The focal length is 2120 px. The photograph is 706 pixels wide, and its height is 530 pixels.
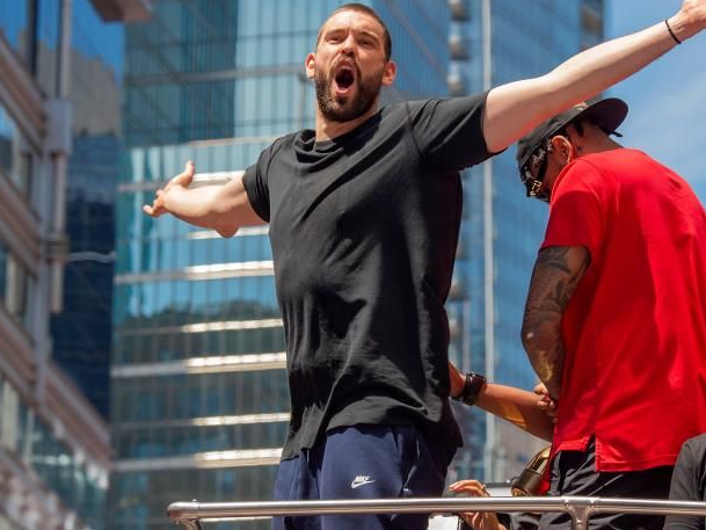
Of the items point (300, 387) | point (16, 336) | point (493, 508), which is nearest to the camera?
point (493, 508)

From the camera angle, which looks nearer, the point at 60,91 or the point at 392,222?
the point at 392,222

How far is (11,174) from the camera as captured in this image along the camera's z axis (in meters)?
72.7

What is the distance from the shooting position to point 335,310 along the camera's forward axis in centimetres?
692

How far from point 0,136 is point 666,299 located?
65.7 meters

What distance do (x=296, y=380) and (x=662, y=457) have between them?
4.09 feet

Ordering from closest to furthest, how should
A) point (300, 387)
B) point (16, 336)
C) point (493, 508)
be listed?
point (493, 508), point (300, 387), point (16, 336)

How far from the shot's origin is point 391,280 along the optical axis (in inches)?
272

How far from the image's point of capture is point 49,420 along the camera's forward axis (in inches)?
3010

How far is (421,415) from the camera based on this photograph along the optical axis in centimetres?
672

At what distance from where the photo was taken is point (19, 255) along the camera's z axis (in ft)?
241

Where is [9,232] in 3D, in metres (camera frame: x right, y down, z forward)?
(-11.69, -1.11, 72.15)

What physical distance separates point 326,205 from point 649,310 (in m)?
1.17

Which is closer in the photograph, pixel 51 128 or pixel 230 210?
pixel 230 210

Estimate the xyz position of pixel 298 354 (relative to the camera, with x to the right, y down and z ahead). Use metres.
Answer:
(-0.18, 0.29, 6.93)

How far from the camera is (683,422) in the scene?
7.07 meters

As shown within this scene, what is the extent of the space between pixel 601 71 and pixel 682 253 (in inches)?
40.9

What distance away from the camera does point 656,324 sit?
23.6ft

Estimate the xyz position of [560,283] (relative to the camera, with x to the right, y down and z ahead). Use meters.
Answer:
(0.71, 0.06, 7.26)

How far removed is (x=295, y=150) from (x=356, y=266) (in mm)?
751

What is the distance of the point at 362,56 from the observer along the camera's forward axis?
7277mm

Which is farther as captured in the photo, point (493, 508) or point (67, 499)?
point (67, 499)

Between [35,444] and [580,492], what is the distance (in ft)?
223
